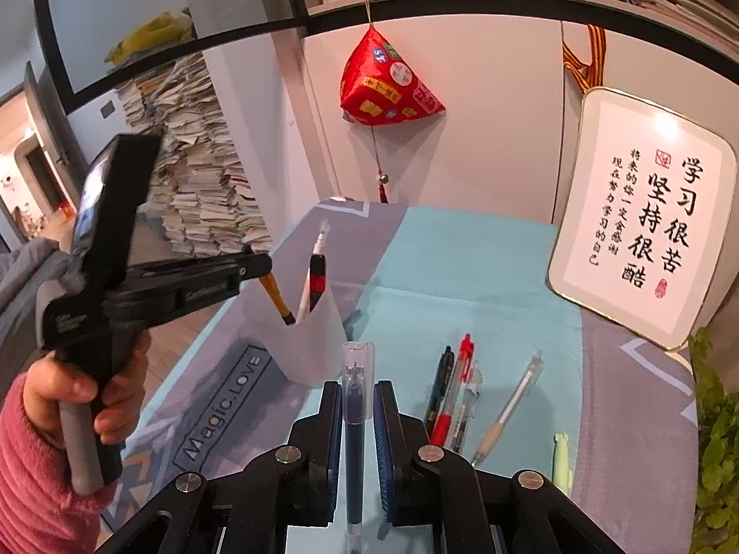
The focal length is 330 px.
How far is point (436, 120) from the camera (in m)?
0.56
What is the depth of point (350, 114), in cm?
48.8
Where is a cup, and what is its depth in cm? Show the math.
Location: (304, 349)
Edges: (260, 341), (339, 317)
Size in the image = √((339 − 260)² + (341 − 317)²) = 83 px
Actual size ≈ 7.2 cm
Depth = focal length × actual size ÷ size in the image = 330 × 7.2 ÷ 83 = 28.6 cm
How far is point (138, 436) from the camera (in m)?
0.29
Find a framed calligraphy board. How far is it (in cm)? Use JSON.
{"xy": [611, 261], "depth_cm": 26.6}
